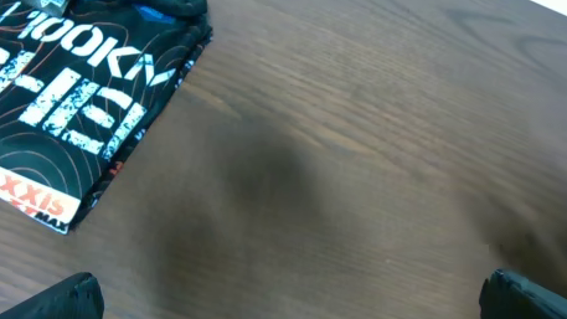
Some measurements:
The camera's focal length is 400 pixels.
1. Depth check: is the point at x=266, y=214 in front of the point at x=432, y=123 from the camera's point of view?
yes
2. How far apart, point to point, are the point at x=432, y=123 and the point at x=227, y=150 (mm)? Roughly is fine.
211 mm
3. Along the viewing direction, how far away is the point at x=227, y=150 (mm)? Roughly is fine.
332 mm
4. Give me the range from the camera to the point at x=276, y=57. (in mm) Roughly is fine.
389 mm
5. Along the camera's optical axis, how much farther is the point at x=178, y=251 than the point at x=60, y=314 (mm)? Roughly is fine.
207 mm
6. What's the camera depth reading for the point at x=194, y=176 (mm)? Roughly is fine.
315 mm
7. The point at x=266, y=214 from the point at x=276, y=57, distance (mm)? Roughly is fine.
159 mm
